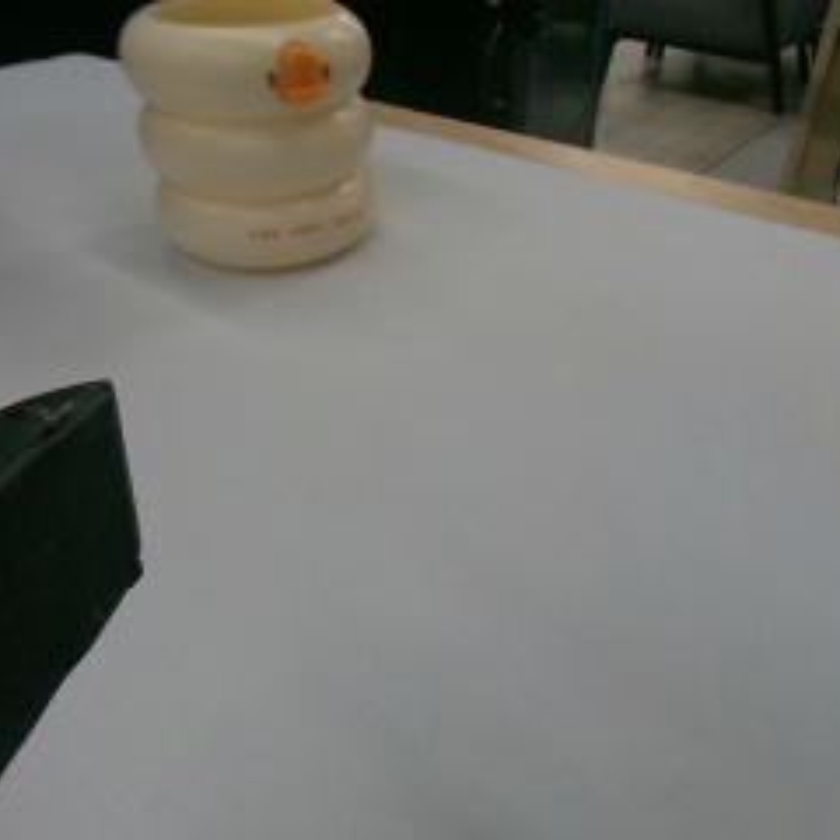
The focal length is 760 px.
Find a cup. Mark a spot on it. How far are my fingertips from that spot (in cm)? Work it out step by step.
Where the fingertips would meet: pixel (514, 463), depth: about 11.2 cm
Cup: pixel (250, 134), depth: about 30.3 cm
Forward = object depth - fingertip depth = 30.3 - 11.2 = 19.1 cm
Right of the fingertips: about -9.0 cm
Down from the fingertips: about -12.0 cm
Distance = sqrt(forward^2 + right^2 + down^2) = sqrt(19.1^2 + (-9.0)^2 + (-12.0)^2) = 24.3 cm
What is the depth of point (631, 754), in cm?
16.4
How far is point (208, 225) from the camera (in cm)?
32.7
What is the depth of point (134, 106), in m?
0.54
